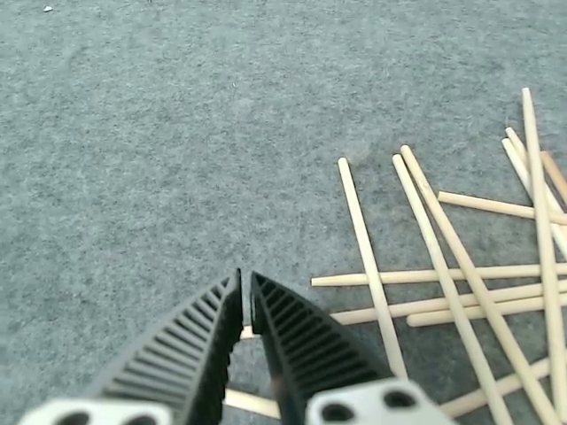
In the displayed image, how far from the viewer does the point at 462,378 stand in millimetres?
160

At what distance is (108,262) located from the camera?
195mm

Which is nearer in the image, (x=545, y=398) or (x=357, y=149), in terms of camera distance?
(x=545, y=398)

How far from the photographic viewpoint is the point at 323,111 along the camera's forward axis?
9.83 inches

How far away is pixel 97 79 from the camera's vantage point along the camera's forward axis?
283 millimetres

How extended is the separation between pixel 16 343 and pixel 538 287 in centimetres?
23.0

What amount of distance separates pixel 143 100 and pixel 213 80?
4.8 cm

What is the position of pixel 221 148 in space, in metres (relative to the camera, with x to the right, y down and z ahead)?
(-0.037, -0.042, 0.237)

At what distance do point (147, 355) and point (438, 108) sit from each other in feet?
0.72

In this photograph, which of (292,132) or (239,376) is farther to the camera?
(292,132)

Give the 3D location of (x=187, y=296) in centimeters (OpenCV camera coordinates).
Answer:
(-4.4, 3.6, 18.3)

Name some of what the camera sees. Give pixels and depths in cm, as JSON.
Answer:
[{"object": "chopsticks", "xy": [443, 292], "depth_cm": 17.8}]

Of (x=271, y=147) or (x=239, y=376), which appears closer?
(x=239, y=376)

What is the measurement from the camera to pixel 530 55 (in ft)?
0.88

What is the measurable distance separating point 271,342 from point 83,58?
288 millimetres

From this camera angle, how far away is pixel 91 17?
33.6 centimetres

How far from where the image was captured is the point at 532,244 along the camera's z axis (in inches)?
7.53

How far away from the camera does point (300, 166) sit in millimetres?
226
